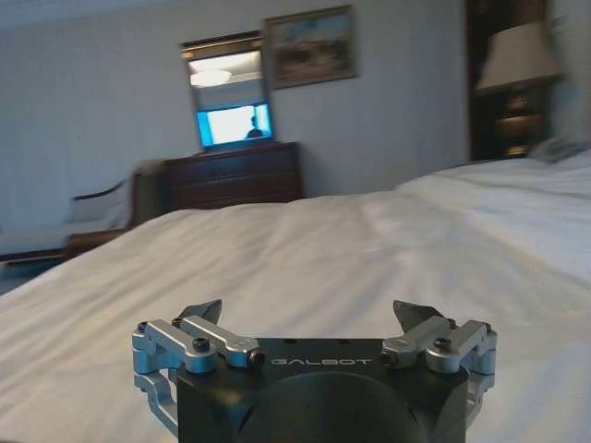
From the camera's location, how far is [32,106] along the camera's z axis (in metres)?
3.496

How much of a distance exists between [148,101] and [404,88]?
94.89 inches

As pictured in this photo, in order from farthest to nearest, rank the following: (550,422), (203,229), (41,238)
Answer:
(41,238) → (203,229) → (550,422)

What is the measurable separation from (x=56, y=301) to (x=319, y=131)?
300.9cm

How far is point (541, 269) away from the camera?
602 mm

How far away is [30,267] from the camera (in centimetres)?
356.6

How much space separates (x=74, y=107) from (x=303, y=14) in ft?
7.703

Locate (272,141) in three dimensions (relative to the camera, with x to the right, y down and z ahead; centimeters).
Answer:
(-17.6, -78.3, 339.9)

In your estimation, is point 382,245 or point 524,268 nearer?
point 524,268

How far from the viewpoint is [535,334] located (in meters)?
0.401

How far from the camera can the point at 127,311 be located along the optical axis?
0.612m

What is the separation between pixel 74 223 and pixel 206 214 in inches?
102.75

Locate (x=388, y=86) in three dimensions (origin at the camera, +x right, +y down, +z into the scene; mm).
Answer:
(888, -1276, 3312)

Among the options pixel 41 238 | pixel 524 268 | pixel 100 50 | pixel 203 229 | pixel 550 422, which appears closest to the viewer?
pixel 550 422

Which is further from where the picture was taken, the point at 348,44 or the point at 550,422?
the point at 348,44

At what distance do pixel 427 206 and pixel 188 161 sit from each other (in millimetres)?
2439

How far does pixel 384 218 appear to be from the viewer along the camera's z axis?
0.993 metres

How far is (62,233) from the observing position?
3068 mm

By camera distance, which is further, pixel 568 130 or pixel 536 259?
pixel 568 130

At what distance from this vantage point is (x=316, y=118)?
11.160ft

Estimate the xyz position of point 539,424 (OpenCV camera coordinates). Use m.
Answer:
(0.201, 0.161, 0.291)

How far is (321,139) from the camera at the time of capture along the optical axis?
3.442m

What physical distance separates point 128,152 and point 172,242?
283.5cm
